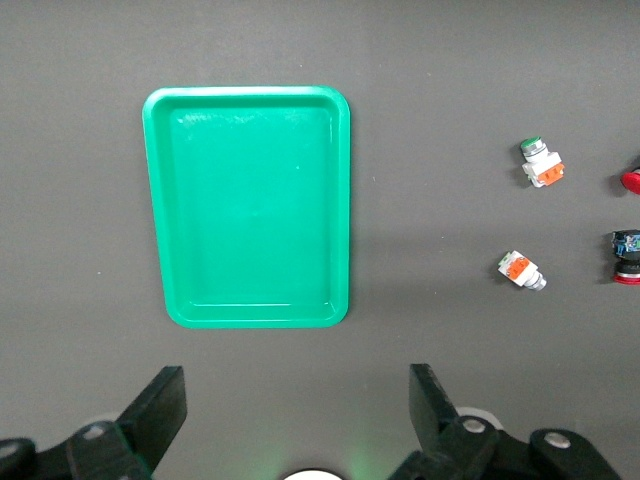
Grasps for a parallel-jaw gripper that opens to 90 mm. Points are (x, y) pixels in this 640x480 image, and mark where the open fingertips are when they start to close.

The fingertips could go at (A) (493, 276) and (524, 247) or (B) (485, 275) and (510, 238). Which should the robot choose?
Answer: A

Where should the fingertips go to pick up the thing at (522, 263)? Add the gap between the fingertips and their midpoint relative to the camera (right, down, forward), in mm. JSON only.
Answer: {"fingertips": [[507, 285], [533, 255]], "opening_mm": 57, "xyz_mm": [291, 39, 569]}

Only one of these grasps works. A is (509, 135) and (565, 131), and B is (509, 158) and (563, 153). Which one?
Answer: B

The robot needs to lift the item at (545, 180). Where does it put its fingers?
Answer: [[516, 171], [556, 148]]

